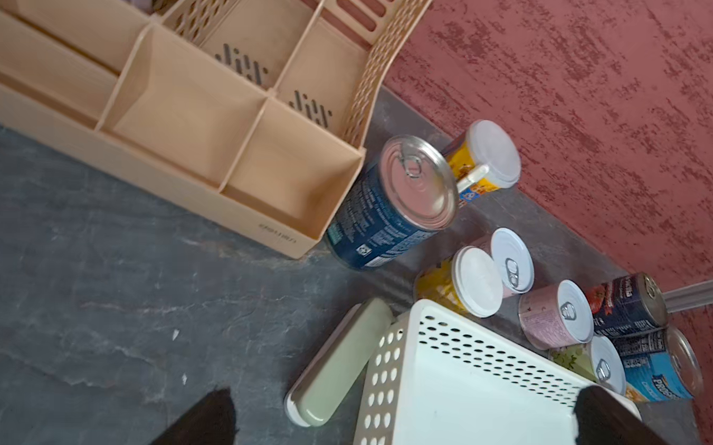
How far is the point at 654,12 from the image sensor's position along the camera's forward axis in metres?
0.356

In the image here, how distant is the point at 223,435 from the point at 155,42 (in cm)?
25.0

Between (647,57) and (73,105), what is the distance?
1.913ft

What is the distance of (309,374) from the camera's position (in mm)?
284

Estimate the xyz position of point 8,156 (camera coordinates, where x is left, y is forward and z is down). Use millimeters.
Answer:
(228, 269, -42)

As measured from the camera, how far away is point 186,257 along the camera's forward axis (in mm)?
297

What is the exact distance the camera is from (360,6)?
45.1cm

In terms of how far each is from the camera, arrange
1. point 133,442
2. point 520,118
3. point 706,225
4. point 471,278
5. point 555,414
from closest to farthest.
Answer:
1. point 133,442
2. point 471,278
3. point 555,414
4. point 520,118
5. point 706,225

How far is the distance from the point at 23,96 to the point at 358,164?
8.28 inches

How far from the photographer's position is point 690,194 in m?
0.533

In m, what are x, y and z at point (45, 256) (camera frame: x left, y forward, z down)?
(0.196, 0.258, 0.019)

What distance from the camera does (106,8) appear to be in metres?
0.242

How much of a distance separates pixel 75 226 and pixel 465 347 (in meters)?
0.322

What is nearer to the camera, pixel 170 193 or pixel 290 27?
pixel 170 193

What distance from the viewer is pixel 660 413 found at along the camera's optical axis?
21.87 inches

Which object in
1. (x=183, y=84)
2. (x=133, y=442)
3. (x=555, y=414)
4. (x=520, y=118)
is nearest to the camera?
(x=133, y=442)

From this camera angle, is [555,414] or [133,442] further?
[555,414]

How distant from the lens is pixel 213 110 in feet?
0.953

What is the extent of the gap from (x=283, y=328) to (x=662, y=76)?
53.7cm

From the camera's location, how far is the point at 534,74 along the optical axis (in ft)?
1.497

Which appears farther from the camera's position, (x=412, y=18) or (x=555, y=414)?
(x=555, y=414)

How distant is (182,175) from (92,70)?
78 millimetres

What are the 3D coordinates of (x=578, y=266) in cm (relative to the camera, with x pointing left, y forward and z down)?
(-39.9, 59.2, 7.4)
